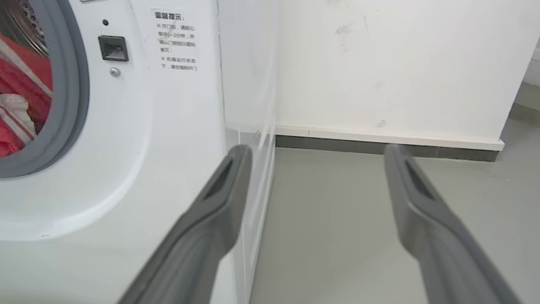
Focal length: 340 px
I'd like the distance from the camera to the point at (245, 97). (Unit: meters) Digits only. 0.416
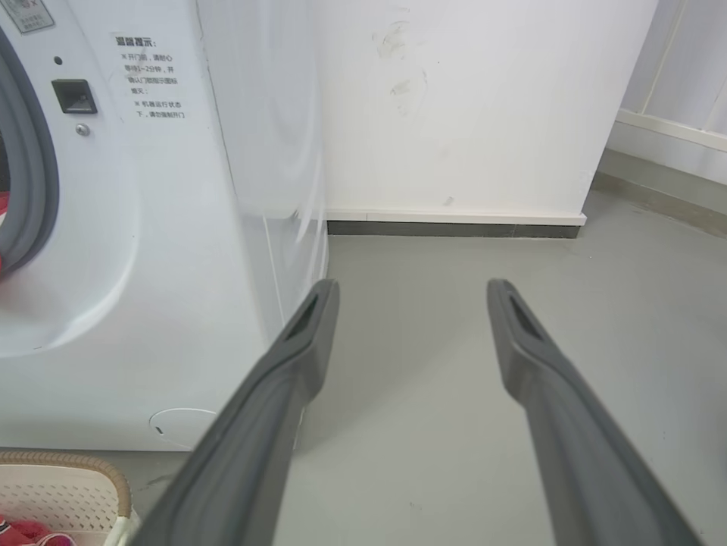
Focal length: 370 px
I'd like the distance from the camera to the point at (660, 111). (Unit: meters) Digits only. 1.223
